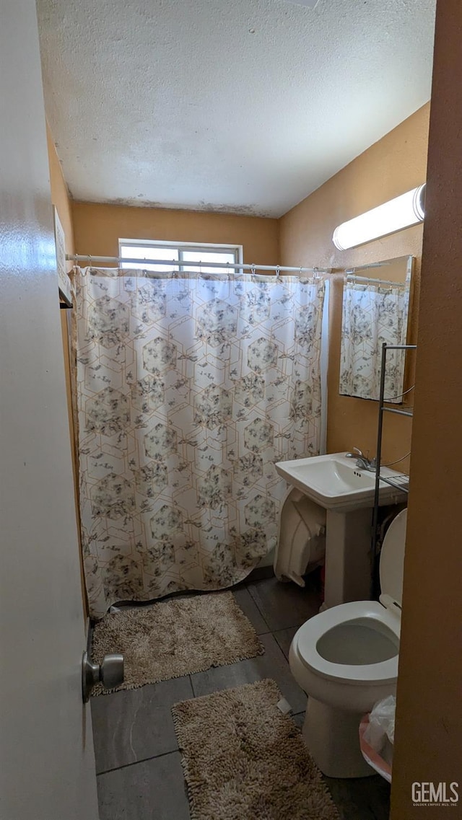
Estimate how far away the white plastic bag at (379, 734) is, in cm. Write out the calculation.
Opposite edges: (393, 696), (387, 782)
Actual size ≈ 24.3 cm
Size in pixels = √((393 − 387)² + (782 − 696)²) = 86 px
Focal length ≈ 370 px
Depth = focal length × actual size / size in pixels = 370 × 24.3 / 86 = 104.5 cm
